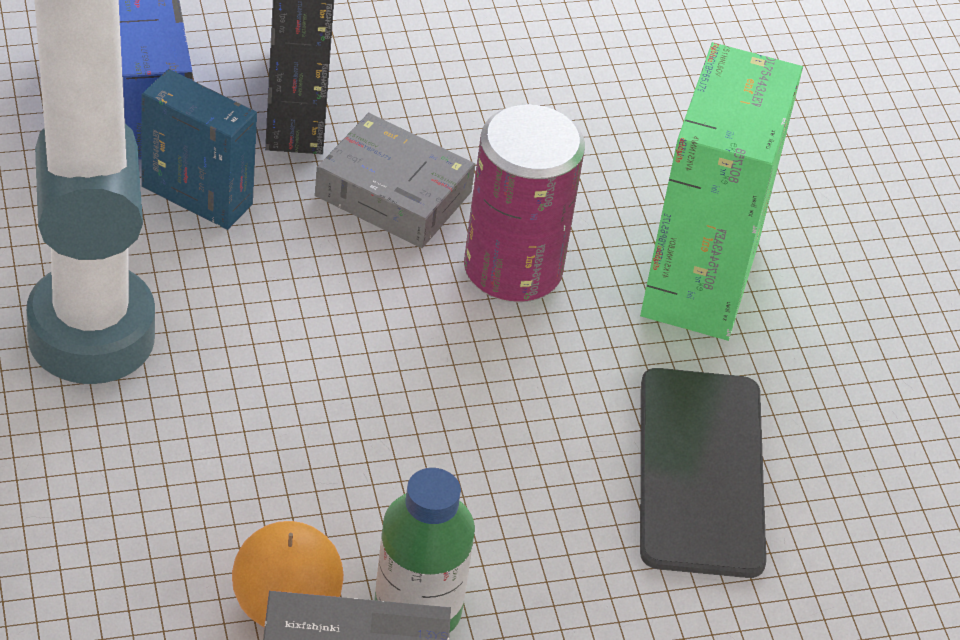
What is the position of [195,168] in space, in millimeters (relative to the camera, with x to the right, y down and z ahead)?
(-185, -99, 1694)

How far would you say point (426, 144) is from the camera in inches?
68.91

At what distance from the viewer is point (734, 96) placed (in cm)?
161.3

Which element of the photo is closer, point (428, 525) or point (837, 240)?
point (428, 525)

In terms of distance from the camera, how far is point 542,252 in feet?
5.457

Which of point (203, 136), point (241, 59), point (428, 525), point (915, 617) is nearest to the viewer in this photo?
point (428, 525)

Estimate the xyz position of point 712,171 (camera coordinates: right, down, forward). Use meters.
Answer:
(0.142, -0.091, 1.594)

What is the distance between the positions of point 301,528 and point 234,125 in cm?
30.4

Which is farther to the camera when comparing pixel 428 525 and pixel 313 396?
pixel 313 396

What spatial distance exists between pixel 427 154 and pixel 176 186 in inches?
6.65

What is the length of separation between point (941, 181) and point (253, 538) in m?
0.603

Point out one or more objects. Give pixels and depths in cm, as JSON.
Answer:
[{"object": "box", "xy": [394, 180], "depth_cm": 172.4}, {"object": "can", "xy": [523, 202], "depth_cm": 162.6}]

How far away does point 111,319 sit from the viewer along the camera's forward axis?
5.252 ft

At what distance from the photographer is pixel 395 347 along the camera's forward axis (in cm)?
166.3

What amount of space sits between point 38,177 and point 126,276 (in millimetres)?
93

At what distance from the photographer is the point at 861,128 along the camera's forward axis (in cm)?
184.6

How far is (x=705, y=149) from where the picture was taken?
5.192 feet

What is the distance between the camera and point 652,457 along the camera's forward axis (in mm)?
1611
